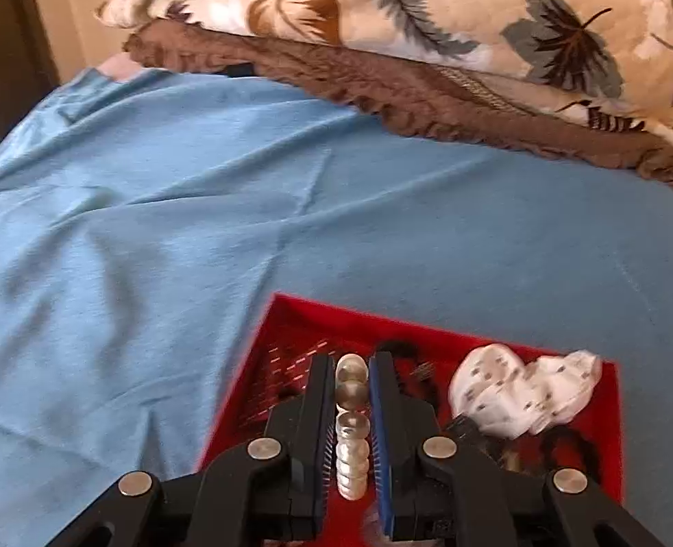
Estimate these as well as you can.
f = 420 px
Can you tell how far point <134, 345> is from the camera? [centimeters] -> 28.1 centimeters
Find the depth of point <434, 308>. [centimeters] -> 30.7 centimeters
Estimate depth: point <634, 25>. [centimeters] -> 29.6 centimeters
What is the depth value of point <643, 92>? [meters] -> 0.341 meters
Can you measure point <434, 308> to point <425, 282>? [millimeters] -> 24 millimeters
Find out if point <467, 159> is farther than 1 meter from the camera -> No
